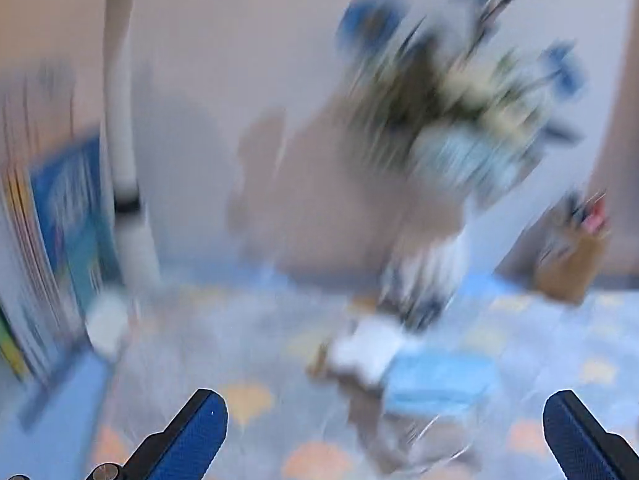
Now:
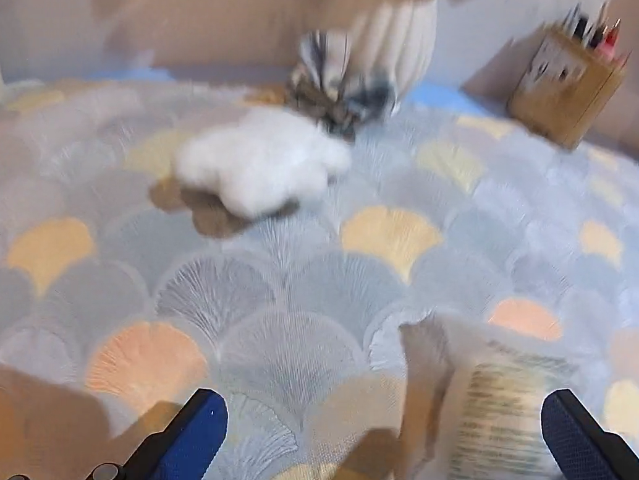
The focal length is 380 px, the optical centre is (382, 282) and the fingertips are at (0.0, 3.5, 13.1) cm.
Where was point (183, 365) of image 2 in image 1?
[341, 465]
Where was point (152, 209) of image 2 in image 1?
[309, 381]
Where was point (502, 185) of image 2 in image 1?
[519, 349]
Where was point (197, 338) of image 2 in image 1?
[348, 452]
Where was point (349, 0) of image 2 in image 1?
[411, 239]
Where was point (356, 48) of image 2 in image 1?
[419, 274]
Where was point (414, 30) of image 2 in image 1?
[454, 255]
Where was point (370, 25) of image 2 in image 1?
[426, 256]
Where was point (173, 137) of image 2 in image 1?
[311, 334]
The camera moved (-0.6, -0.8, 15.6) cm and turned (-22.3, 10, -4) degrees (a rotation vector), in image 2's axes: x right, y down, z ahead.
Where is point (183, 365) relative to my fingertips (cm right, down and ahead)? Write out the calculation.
Match in image 1: (341, 465)
Lens distortion: too large to triangulate
Depth ≈ 13.8 cm
Right of the camera ≈ -8.2 cm
Down from the camera ≈ 3.4 cm
From the fingertips = (right, down, depth) − fingertips = (-8.2, 3.4, 13.8) − (0.0, 3.5, 13.1) = (-8.2, -0.1, 0.7) cm
Is that point where the fingertips would close? no
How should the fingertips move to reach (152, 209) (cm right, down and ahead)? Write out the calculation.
Match in image 1: (309, 381)
Lens distortion: too large to triangulate
Depth ≈ 17.2 cm
Right of the camera ≈ -12.2 cm
Down from the camera ≈ -3.9 cm
From the fingertips = (right, down, depth) − fingertips = (-12.2, -3.9, 17.2) − (0.0, 3.5, 13.1) = (-12.2, -7.4, 4.1) cm
Is that point where the fingertips would close? no
